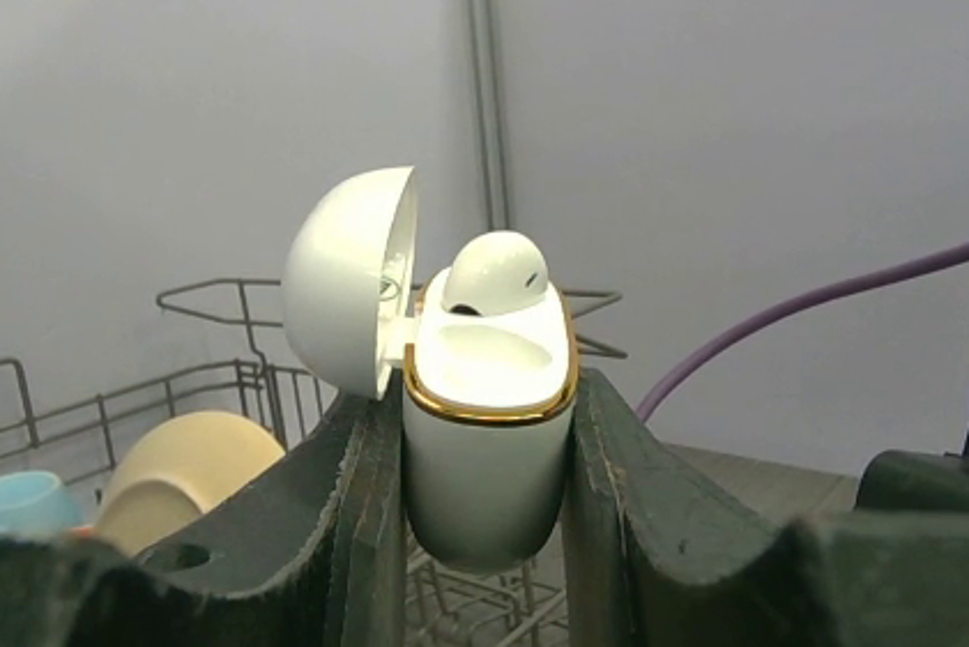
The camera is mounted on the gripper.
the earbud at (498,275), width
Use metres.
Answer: 0.014 m
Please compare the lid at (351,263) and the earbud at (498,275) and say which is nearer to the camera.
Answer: the lid
